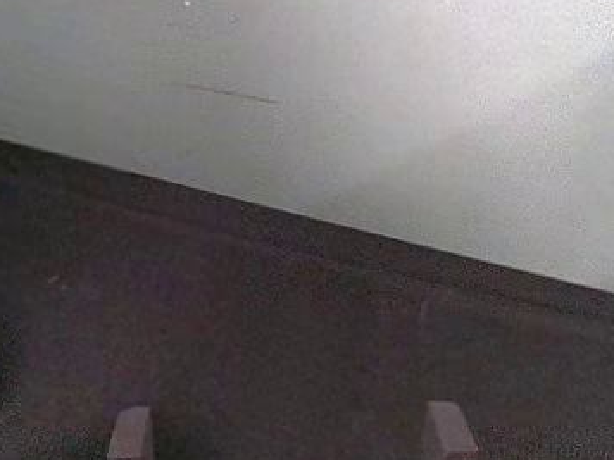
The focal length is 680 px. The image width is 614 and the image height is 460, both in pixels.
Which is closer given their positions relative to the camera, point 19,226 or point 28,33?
point 19,226

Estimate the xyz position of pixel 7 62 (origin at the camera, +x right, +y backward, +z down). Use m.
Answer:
(-0.362, -0.778, -0.202)

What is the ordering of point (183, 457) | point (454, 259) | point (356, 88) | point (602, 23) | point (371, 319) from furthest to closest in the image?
1. point (356, 88)
2. point (602, 23)
3. point (454, 259)
4. point (371, 319)
5. point (183, 457)

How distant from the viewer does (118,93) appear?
766mm

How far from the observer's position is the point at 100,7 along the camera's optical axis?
71.5 cm

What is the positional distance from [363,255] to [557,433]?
0.138 meters

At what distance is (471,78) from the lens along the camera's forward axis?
26.45 inches

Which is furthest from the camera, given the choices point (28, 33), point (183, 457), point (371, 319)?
point (28, 33)

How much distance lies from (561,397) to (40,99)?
2.232ft

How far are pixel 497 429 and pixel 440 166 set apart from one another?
1.461ft

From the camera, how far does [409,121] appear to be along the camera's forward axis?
70.9cm

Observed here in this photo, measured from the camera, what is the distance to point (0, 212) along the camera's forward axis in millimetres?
385

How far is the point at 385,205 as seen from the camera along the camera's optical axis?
76.8 cm

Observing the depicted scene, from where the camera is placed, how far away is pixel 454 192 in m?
0.740

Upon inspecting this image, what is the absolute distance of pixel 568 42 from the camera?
25.04 inches

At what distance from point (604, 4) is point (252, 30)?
329 mm

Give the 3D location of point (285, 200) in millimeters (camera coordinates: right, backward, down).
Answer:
(-26, -794, -35)

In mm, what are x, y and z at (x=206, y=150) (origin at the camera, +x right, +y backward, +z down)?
(-118, -781, -93)

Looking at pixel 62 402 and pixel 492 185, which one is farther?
pixel 492 185

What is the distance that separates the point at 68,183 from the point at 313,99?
1.167ft

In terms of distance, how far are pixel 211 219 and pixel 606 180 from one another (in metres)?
0.456

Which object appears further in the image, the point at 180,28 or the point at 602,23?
the point at 180,28

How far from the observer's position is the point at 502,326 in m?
0.369
